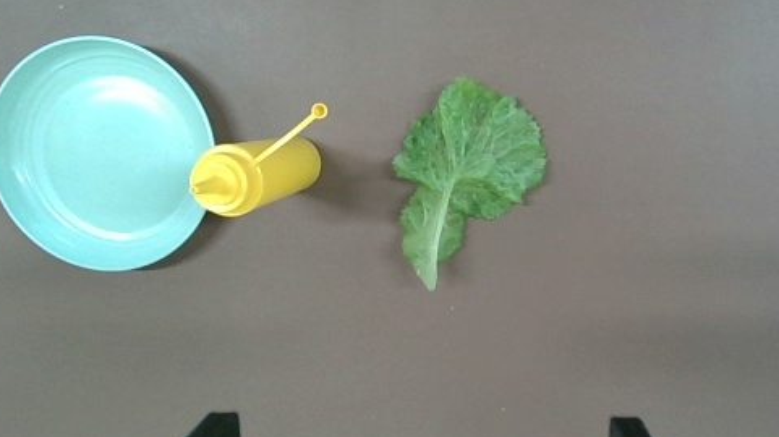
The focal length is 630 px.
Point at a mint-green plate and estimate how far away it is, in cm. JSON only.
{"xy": [99, 131], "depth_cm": 54.0}
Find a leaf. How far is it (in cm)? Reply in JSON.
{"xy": [473, 156], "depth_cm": 52.2}
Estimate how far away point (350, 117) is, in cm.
53.8
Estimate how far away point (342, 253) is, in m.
0.56
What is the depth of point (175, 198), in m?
0.54
